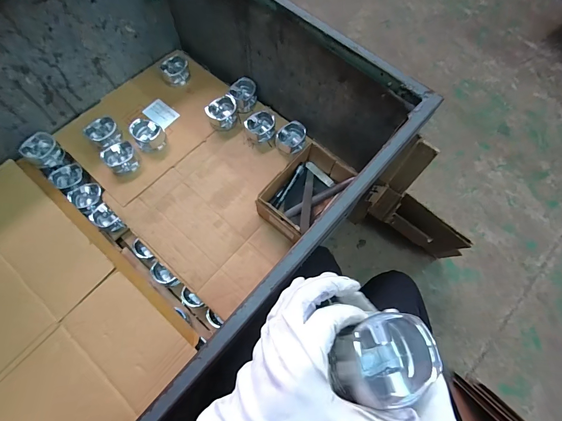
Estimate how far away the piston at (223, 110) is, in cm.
81.3
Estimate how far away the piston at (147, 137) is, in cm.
77.8
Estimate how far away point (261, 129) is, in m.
0.779
